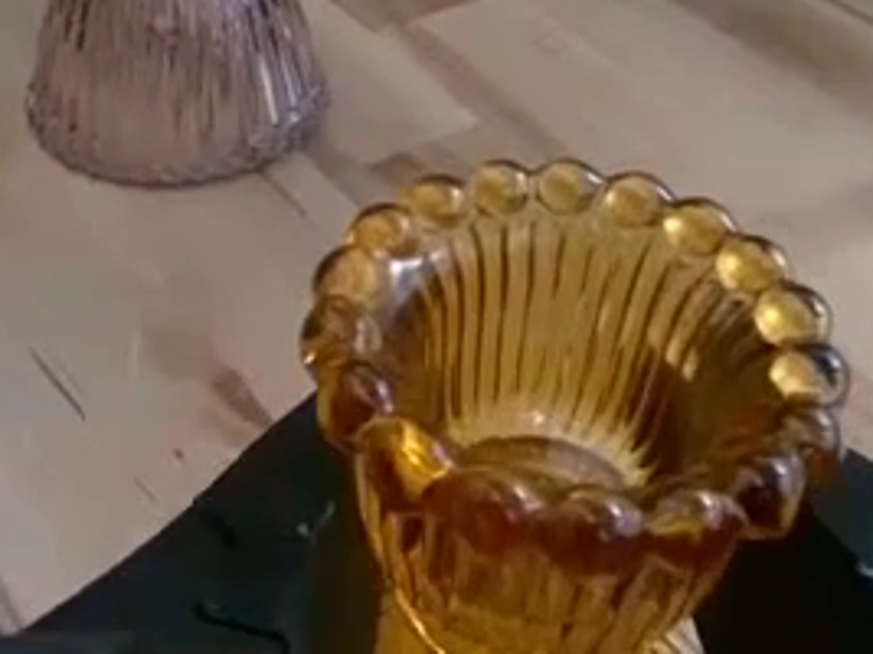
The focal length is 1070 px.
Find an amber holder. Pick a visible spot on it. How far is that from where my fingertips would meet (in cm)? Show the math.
Where the fingertips would meet: at (543, 416), depth ≈ 10.9 cm
Amber holder: at (570, 439), depth ≈ 10.4 cm
Ahead = object depth - fingertip depth = 10.4 - 10.9 = -0.5 cm
Right of the fingertips ≈ 0.2 cm
Down from the fingertips ≈ 0.2 cm
Distance = sqrt(ahead^2 + right^2 + down^2) = sqrt((-0.5)^2 + 0.2^2 + 0.2^2) = 0.6 cm
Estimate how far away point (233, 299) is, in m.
0.206
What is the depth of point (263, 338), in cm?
19.8
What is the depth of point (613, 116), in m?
0.266
